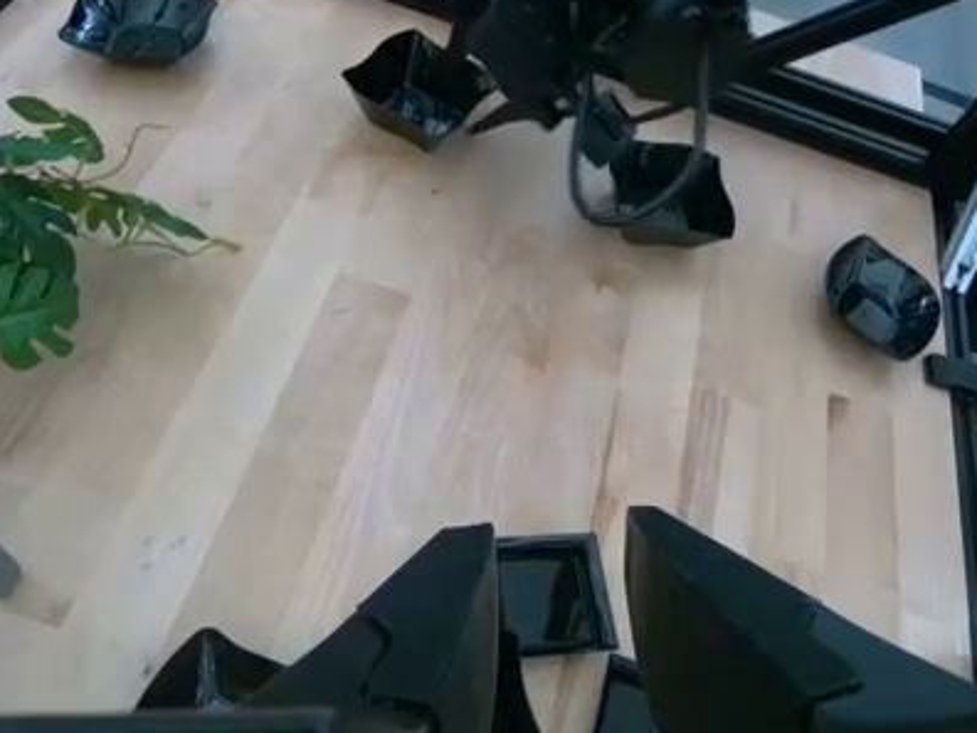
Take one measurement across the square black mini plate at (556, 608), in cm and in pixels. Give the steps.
Physical span ≈ 5.9 cm
Edges: (550, 537), (561, 652)
Span in the image = √((561 − 550)² + (652 − 537)²) = 116 px
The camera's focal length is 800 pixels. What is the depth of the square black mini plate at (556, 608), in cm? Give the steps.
Distance = focal length × physical span / span in the image = 800 × 5.9 / 116 = 40.7 cm
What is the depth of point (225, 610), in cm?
38.5
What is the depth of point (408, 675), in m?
0.063
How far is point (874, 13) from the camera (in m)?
0.617
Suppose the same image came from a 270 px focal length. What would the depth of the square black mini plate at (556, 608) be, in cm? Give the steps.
Distance = focal length × physical span / span in the image = 270 × 5.9 / 116 = 13.7 cm
